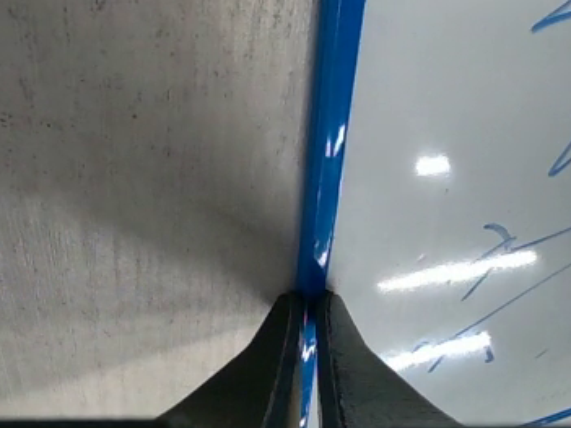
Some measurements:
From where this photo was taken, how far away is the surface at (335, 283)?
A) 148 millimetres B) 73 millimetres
A) 148 millimetres
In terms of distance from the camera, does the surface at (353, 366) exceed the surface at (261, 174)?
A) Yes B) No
B) No
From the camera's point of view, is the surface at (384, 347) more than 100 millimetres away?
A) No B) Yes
B) Yes
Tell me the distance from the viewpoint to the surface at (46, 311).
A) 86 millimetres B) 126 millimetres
B) 126 millimetres
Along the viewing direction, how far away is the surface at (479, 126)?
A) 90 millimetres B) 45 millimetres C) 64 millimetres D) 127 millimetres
D) 127 millimetres
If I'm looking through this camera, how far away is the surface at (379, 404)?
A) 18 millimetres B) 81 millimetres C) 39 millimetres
B) 81 millimetres
